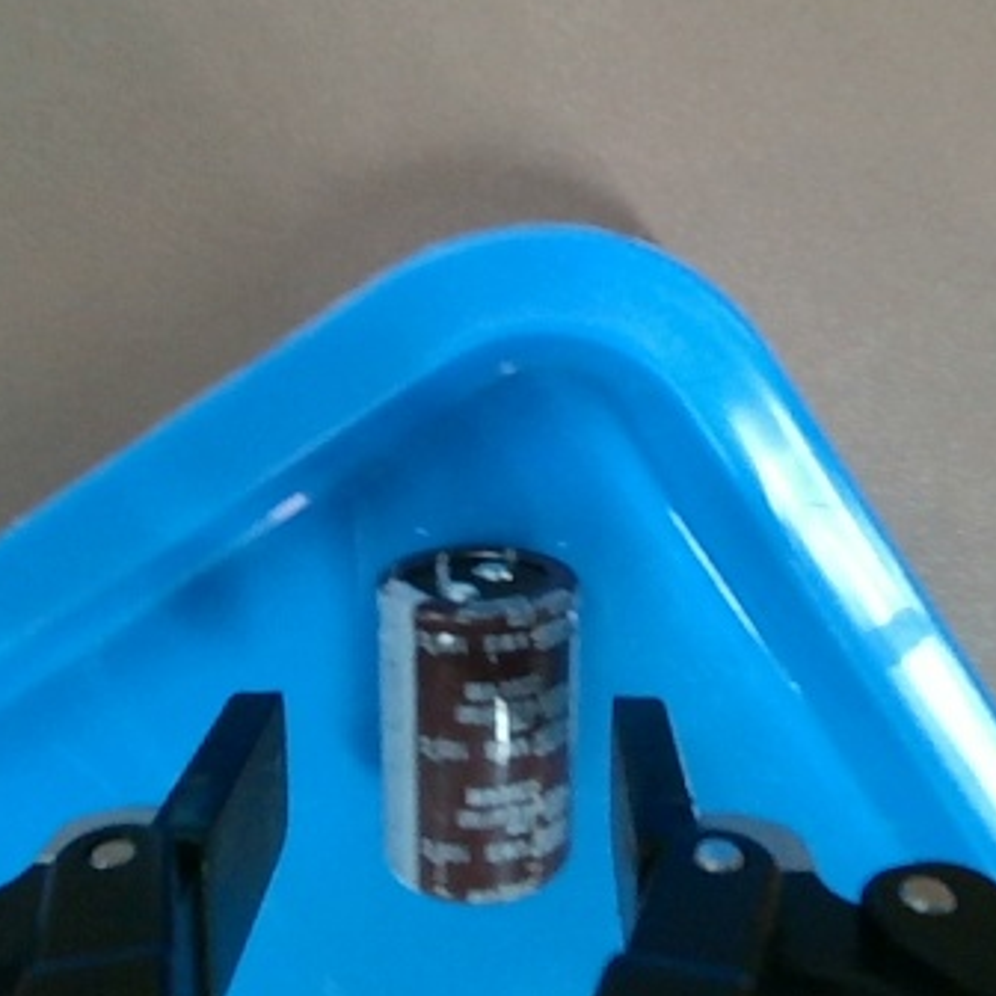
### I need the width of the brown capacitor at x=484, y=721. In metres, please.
0.028 metres

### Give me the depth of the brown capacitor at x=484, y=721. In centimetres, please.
16.1 centimetres

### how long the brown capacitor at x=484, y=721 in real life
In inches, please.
2.0 inches

